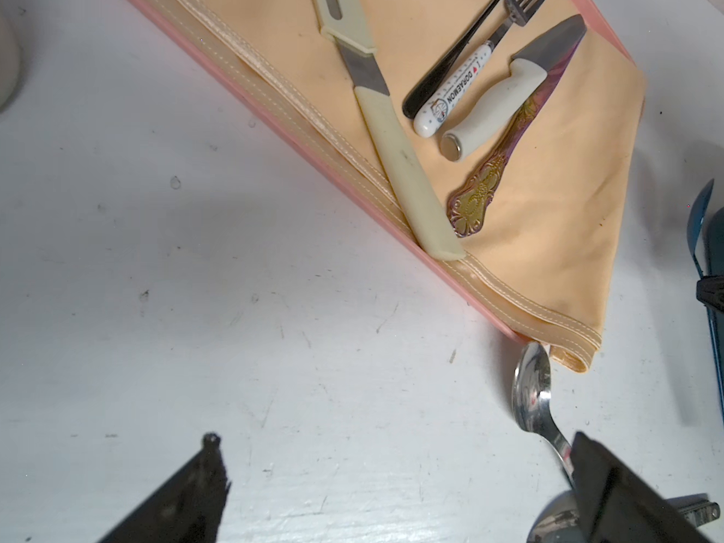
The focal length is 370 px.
Operator: Distance, please: fingertips to the blue spoon seen at <698, 210>. Reply in plain English.
Robot: The straight-line distance between the gripper tips and the blue spoon seen at <698, 210> is 41.3 centimeters.
